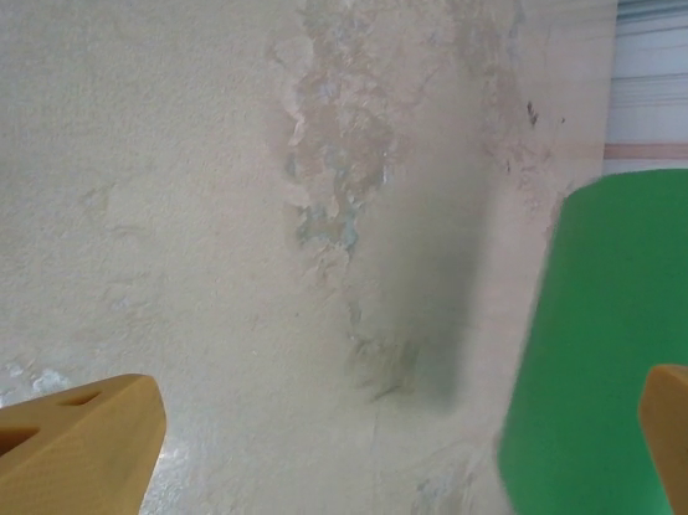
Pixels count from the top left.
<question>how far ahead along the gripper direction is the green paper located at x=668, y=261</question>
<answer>About 4.5 inches, forward only.</answer>
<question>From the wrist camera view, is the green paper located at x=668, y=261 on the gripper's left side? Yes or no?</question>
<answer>No</answer>
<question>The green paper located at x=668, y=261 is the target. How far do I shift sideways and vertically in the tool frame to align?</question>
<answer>Move 4.8 inches to the right and 1.6 inches down.</answer>
